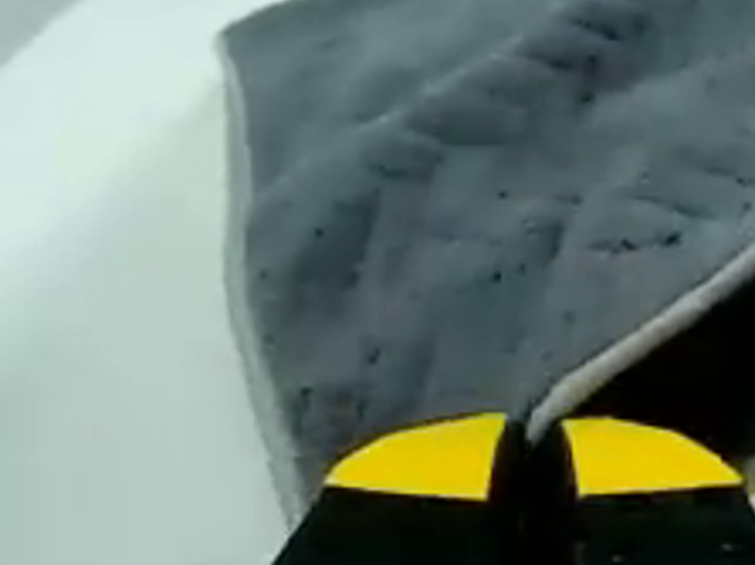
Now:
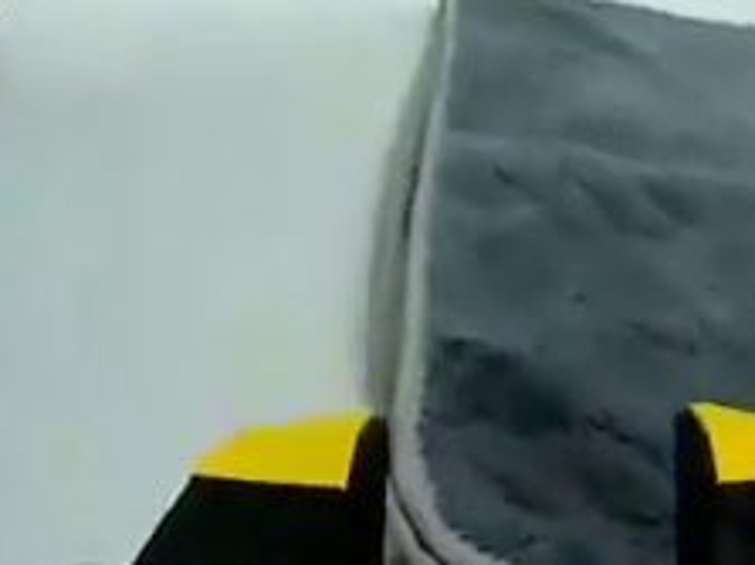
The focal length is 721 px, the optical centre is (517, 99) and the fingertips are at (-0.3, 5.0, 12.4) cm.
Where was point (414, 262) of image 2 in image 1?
[253, 341]
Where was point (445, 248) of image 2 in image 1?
[272, 312]
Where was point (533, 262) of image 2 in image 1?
[343, 274]
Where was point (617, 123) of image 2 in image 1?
[385, 78]
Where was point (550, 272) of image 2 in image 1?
[360, 271]
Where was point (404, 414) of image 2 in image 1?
[289, 483]
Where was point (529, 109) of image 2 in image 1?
[310, 123]
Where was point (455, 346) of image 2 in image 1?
[304, 398]
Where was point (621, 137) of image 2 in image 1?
[390, 90]
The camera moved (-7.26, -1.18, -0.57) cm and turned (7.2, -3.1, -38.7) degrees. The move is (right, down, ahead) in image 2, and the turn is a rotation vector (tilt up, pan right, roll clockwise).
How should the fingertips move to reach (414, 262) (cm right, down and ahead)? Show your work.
In image 1: (253, 341)
Lens distortion: too large to triangulate
Depth ≈ 19.5 cm
Right of the camera = (x - centre x) × depth / focal length = (414 - 517) × 19.5 / 721 = -2.8 cm
Down from the camera = (y - centre y) × depth / focal length = (262 - 99) × 19.5 / 721 = 4.4 cm
Offset = (right, down, depth) - fingertips = (-2.8, 4.4, 19.5) - (-0.3, 5.0, 12.4) = (-2.5, -0.6, 7.1) cm
Between the fingers? no
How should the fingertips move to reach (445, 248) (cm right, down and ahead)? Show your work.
In image 1: (272, 312)
Lens distortion: too large to triangulate
Depth ≈ 20.2 cm
Right of the camera ≈ -2.1 cm
Down from the camera ≈ 4.3 cm
Offset = (right, down, depth) - fingertips = (-2.1, 4.3, 20.2) - (-0.3, 5.0, 12.4) = (-1.8, -0.7, 7.8) cm
Between the fingers? no
